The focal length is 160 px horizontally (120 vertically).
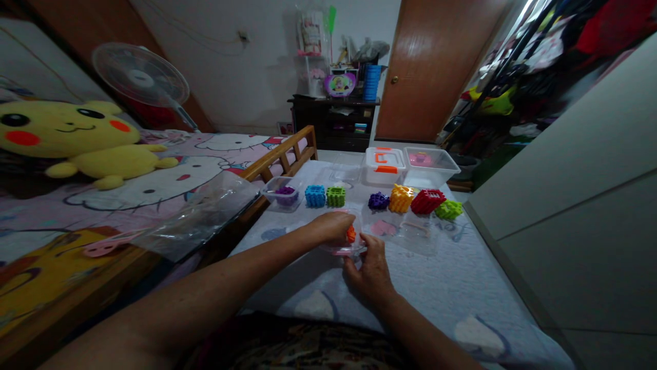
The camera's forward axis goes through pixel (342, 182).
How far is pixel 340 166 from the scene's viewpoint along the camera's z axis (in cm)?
70.9

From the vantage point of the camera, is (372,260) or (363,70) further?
(363,70)

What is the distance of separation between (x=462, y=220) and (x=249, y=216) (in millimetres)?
711

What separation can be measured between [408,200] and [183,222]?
549 millimetres

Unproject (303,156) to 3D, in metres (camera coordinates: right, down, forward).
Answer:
(-0.243, -0.215, 1.004)

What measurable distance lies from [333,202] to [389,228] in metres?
0.186

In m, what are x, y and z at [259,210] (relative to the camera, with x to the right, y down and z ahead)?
(-0.322, 0.143, 0.620)

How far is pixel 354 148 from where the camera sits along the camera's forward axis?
1919 millimetres

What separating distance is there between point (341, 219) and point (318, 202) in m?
0.194

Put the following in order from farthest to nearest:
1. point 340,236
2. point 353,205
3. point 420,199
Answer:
point 353,205 > point 420,199 > point 340,236

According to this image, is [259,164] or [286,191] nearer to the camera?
[286,191]

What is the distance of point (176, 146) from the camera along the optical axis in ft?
3.520

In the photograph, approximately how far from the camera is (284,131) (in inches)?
94.02

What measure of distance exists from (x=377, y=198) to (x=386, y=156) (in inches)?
9.76

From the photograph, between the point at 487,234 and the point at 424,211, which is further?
the point at 487,234

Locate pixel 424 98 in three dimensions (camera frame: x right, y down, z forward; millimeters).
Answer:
(1011, -1373, 1949)

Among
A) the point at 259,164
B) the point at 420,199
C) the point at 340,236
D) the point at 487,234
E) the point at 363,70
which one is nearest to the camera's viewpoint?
the point at 340,236

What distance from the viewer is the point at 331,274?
335 mm

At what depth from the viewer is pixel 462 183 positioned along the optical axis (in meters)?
1.434

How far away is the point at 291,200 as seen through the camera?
0.458 meters

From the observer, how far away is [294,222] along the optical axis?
1.503 feet

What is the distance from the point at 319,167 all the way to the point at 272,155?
201 mm

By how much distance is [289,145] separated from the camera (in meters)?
0.783
